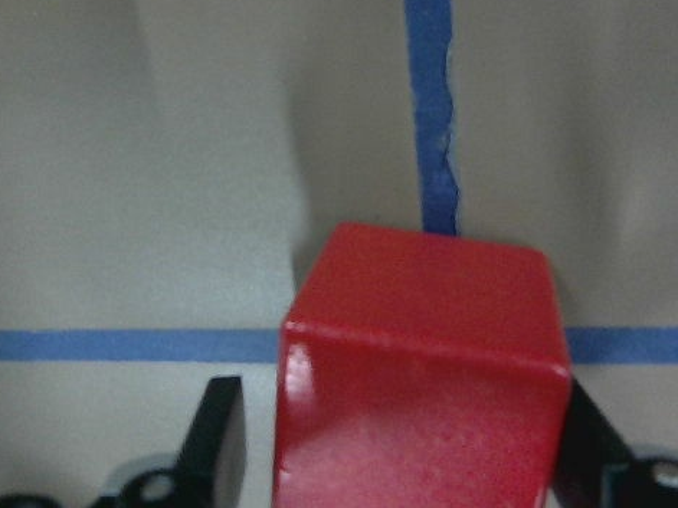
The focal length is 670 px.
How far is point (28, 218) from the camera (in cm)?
18.1
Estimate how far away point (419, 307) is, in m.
0.126
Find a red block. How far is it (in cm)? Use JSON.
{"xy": [418, 373], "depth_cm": 11.5}
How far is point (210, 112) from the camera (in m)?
0.161
